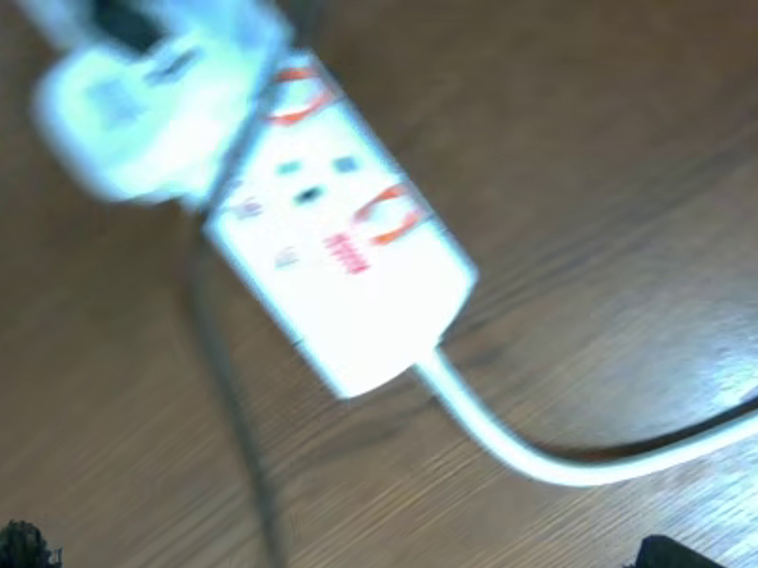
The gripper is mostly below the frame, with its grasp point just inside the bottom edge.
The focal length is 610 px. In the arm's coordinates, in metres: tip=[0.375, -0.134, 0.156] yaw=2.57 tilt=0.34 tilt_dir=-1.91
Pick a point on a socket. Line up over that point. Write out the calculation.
Socket: pixel (341, 254)
Where the gripper would land: (375, 392)
Gap right in the image ≈ -0.013 m
Gap up in the image ≈ 0.051 m
Image right, in the arm's axes = (cos(yaw), sin(yaw)) = (cos(2.57), sin(2.57)) = (-0.841, 0.541)
Image up, in the arm's axes = (-sin(yaw), cos(yaw)) = (-0.541, -0.841)
Move = gap right × image right + gap up × image up = -0.013 × (-0.841, 0.541) + 0.051 × (-0.541, -0.841) = (-0.017, -0.050) m
New position = tip + move = (0.375, -0.134) + (-0.017, -0.050) = (0.358, -0.184) m
Distance to move = √((-0.017)² + (-0.050)²) = 0.053 m
Already lined up (within 0.02 m)? 0.053 ≥ 0.02, so no
